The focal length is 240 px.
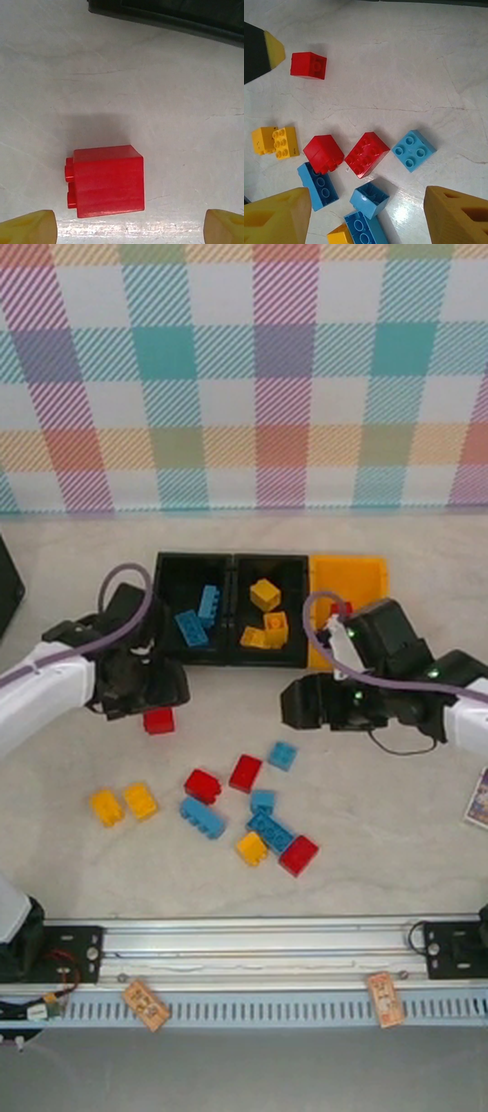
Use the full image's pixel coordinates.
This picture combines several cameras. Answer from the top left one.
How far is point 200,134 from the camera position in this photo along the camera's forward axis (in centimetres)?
17.1

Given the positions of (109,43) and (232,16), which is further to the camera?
(109,43)

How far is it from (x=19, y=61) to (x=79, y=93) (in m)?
0.039

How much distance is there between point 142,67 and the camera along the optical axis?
15.8 centimetres

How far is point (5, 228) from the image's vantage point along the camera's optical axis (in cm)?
7.4

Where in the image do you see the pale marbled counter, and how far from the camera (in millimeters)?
(229, 138), 175 millimeters

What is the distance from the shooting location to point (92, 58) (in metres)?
0.152

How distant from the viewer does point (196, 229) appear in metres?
0.179

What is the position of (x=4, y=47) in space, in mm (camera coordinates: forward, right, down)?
(142, -68, -43)

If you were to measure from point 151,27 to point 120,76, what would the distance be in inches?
1.47

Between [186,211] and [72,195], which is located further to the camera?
[186,211]

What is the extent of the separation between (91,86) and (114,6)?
50 mm

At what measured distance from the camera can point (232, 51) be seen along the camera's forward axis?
16.8 cm

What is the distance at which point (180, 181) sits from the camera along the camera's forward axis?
0.172 m

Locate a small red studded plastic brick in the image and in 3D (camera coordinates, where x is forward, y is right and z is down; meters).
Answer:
(107, 180), at (0.129, -0.008, 0.032)

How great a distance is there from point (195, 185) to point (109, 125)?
0.078m

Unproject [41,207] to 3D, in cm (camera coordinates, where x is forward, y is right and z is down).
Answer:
(15.6, -5.3, 5.6)

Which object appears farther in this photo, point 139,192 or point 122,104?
point 122,104

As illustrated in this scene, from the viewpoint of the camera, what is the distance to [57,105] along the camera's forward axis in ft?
0.496
